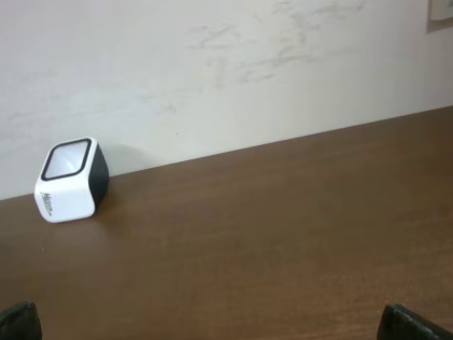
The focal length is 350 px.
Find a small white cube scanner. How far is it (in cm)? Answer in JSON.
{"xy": [71, 187], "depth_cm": 51.1}
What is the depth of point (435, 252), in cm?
31.6
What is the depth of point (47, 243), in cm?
49.4
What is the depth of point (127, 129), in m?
0.608
